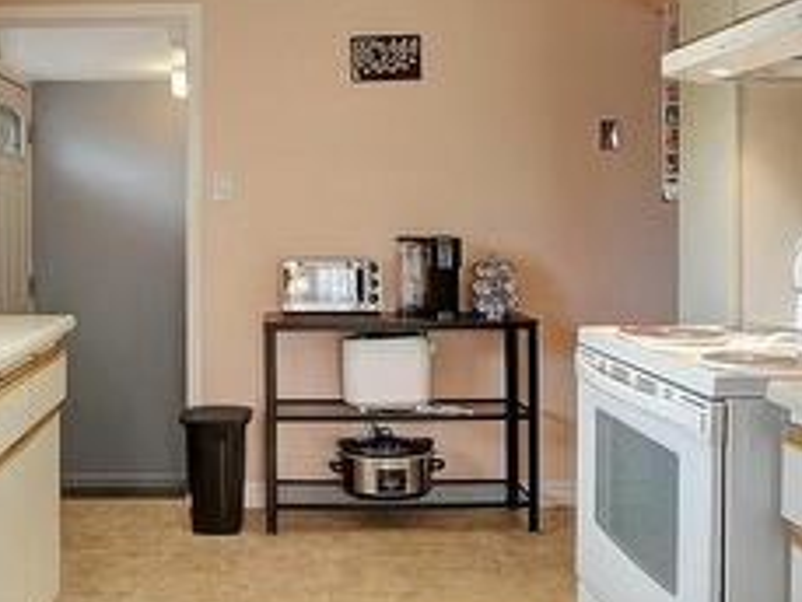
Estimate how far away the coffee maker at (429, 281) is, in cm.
376.2
